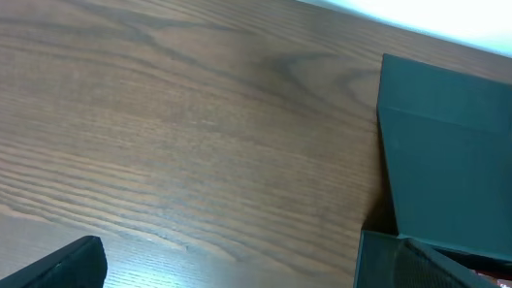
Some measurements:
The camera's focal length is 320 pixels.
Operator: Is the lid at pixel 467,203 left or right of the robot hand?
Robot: Right
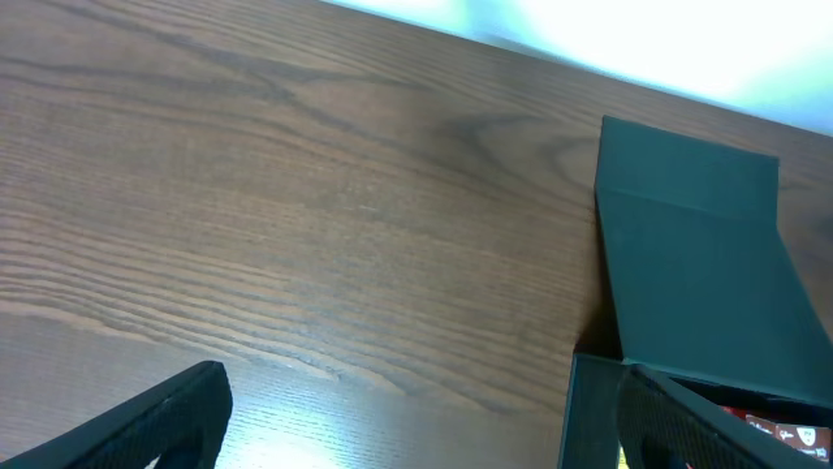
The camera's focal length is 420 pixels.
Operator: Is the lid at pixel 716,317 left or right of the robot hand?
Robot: Right
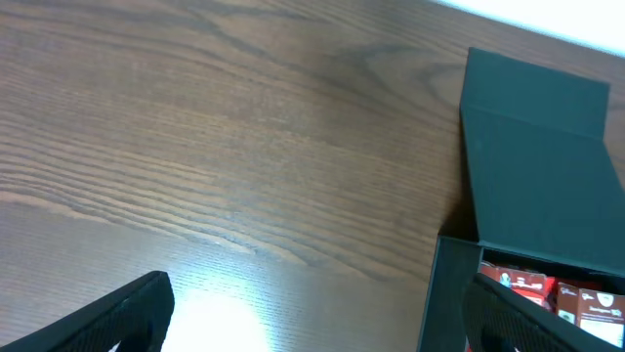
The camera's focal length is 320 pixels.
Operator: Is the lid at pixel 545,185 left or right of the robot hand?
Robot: Right
